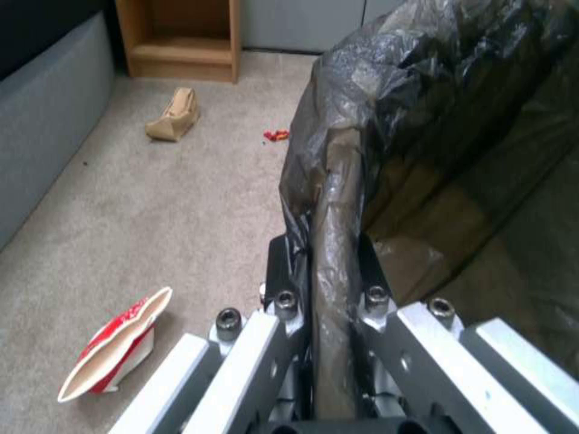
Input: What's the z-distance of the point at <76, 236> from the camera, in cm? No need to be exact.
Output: Approximately 58cm
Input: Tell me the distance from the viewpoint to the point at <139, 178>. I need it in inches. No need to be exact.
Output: Approximately 28in
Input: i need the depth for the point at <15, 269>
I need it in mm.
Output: Approximately 521mm
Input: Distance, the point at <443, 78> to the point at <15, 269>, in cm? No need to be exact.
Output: Approximately 68cm
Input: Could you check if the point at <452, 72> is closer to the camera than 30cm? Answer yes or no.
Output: Yes
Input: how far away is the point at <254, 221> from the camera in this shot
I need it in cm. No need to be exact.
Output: Approximately 66cm
